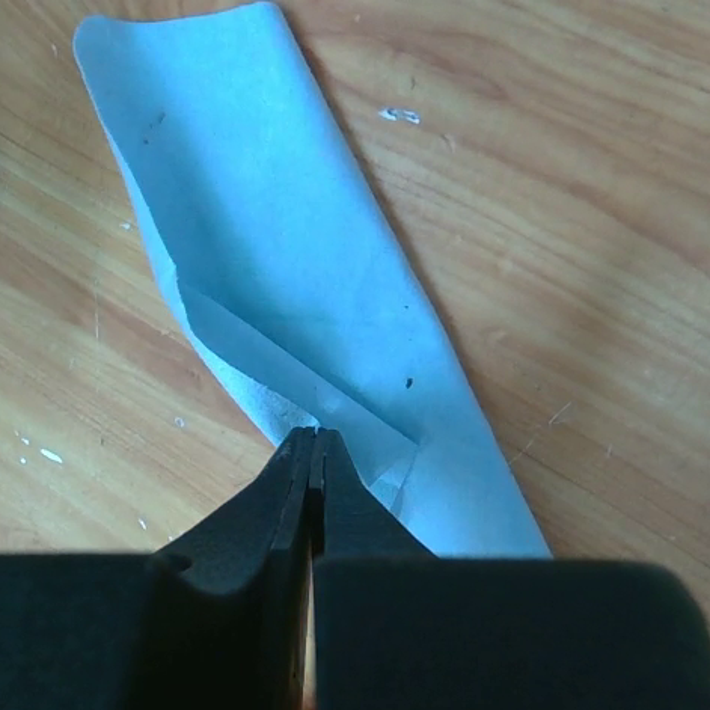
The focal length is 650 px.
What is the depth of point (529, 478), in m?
0.154
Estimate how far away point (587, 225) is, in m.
0.135
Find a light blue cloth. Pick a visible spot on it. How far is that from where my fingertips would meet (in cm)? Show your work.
Where the fingertips would meet: at (316, 443), depth ≈ 14.9 cm
Light blue cloth: at (288, 285), depth ≈ 15.9 cm
Forward = object depth - fingertip depth = 15.9 - 14.9 = 1.0 cm
Right of the fingertips ≈ -0.7 cm
Down from the fingertips ≈ -3.7 cm
Straight-line distance = sqrt(forward^2 + right^2 + down^2) = sqrt(1.0^2 + (-0.7)^2 + (-3.7)^2) = 3.9 cm
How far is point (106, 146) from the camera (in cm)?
17.2
